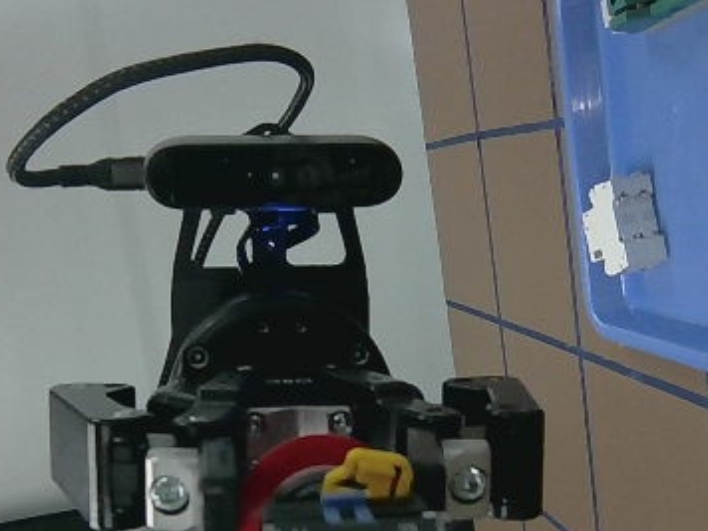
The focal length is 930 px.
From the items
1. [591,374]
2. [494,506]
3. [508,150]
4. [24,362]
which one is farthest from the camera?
[24,362]

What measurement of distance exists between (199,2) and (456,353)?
1.267m

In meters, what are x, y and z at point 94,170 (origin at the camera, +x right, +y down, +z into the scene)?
(-0.081, -0.030, 0.288)

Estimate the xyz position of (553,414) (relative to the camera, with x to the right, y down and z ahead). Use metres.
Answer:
(0.230, 0.172, 1.069)

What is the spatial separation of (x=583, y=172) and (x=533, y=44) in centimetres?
17.5

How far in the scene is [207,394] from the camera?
23.5cm

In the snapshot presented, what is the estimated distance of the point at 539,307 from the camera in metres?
1.061

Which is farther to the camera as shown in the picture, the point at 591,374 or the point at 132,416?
the point at 591,374

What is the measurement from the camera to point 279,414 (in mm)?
225

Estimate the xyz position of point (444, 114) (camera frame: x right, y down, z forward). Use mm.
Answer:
(122, -204, 1292)

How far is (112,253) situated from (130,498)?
2.152 meters

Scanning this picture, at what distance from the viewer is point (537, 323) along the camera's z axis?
42.33 inches

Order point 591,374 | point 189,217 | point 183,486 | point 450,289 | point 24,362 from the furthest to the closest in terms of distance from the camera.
1. point 24,362
2. point 450,289
3. point 591,374
4. point 189,217
5. point 183,486

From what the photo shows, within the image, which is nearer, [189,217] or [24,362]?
[189,217]

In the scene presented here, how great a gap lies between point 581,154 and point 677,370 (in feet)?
0.704

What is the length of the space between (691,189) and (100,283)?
1806 mm

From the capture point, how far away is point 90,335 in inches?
90.66

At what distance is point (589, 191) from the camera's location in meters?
0.857

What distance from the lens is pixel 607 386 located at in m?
0.927

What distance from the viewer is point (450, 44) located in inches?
48.03

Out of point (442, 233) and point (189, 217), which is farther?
point (442, 233)

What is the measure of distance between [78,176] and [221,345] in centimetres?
7.1

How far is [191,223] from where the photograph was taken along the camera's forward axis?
0.317 m
